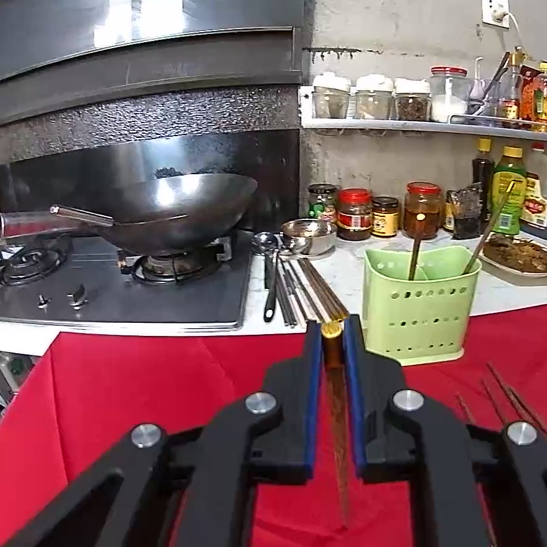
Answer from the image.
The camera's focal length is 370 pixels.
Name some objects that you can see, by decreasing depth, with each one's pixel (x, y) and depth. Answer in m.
- glass jar: [386, 210]; 0.888 m
- green bottle: [511, 167]; 0.881 m
- glass jar: [354, 221]; 0.864 m
- glass jar: [426, 198]; 0.856 m
- glass jar: [322, 197]; 0.853 m
- metal bowl: [305, 237]; 0.774 m
- black wok: [165, 215]; 0.771 m
- glass jar: [412, 98]; 0.750 m
- glass jar: [450, 87]; 0.749 m
- glass jar: [374, 93]; 0.732 m
- glass jar: [331, 91]; 0.723 m
- green plastic basket: [424, 319]; 0.433 m

